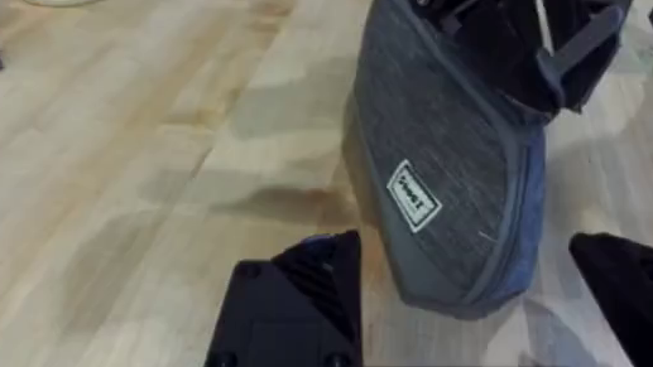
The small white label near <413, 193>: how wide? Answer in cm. 1.8
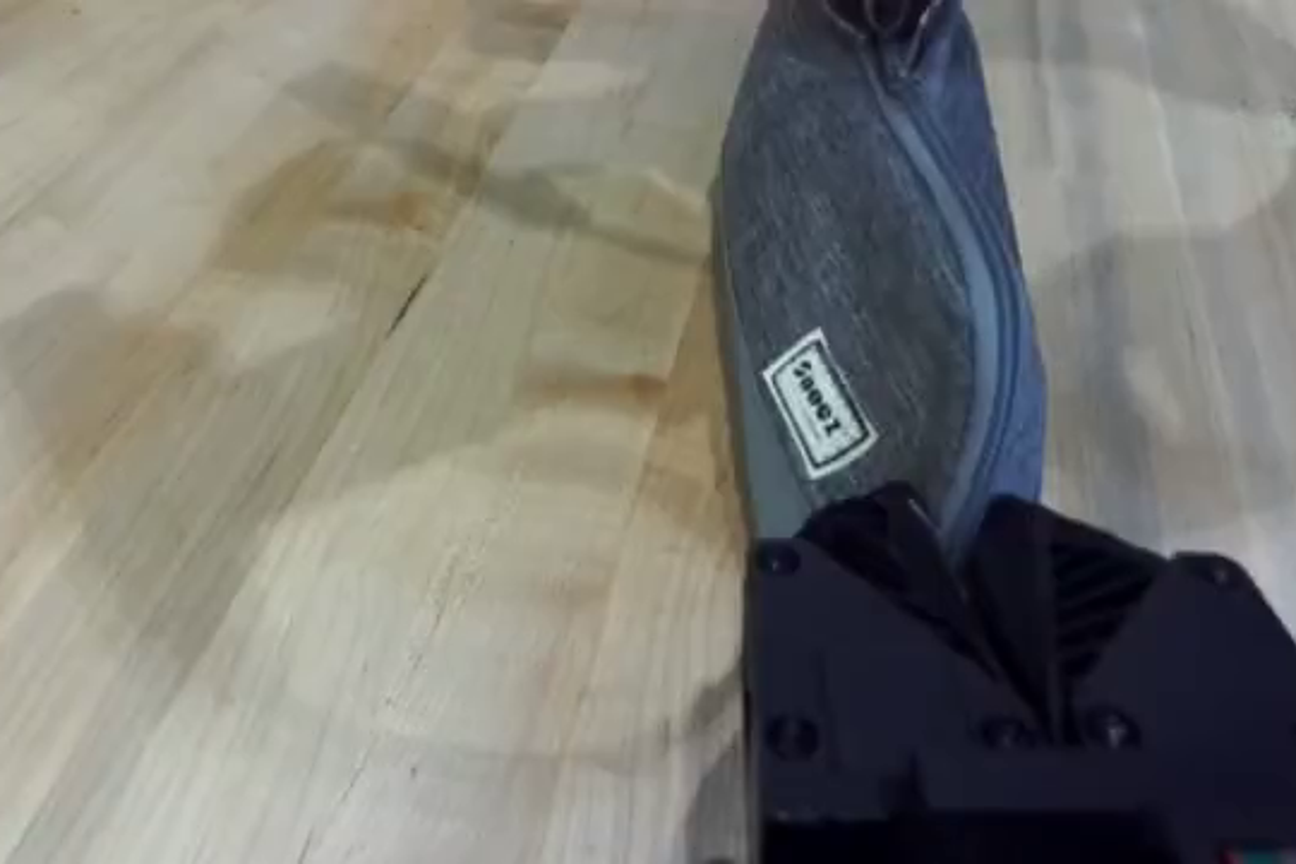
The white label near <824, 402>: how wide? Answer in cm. 1.8
